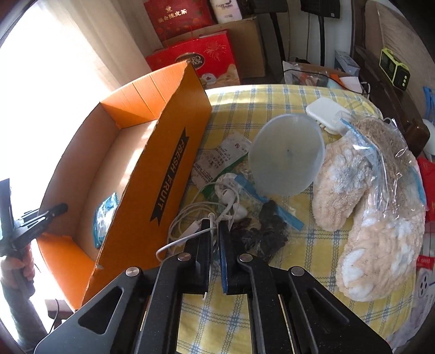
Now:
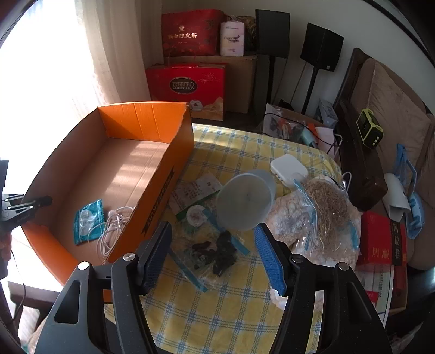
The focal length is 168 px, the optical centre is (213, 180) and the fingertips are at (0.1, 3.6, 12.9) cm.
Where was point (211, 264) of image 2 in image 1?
[254, 249]
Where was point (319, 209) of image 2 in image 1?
[382, 151]
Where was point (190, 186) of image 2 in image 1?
[214, 152]
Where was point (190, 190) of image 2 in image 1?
[215, 157]
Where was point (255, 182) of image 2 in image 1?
[295, 125]
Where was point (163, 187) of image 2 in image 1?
[175, 156]
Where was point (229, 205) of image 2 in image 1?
[267, 165]
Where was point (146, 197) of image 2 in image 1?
[149, 169]
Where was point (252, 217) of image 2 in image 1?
[300, 175]
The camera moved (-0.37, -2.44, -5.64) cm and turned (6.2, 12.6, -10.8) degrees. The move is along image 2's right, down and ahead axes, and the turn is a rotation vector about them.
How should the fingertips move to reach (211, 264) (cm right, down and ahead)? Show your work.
Match in image 1: (254, 249)
Lens distortion: small
With the camera's turn undone = (254, 249) rotated by (-6.2, -12.6, 10.8) degrees = (202, 273)
Disparity in x = 202 - 211 = -9 px, too small to triangulate
Depth: about 19.8 cm
Right of the camera: about -0.2 cm
Down from the camera: about 10.9 cm
From the fingertips = (right, down, depth) - fingertips = (-0.2, 10.9, 19.8) - (0.1, 3.6, 12.9) = (-0.3, 7.3, 6.9) cm
Between the fingers? no
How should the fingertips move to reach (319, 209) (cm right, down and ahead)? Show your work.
Match in image 1: (382, 151)
Lens distortion: too large to triangulate
Depth: about 18.0 cm
Right of the camera: about 13.5 cm
Down from the camera: about 3.7 cm
From the fingertips = (right, down, depth) - fingertips = (13.5, 3.7, 18.0) - (0.1, 3.6, 12.9) = (13.4, 0.1, 5.1) cm
Between the fingers? no
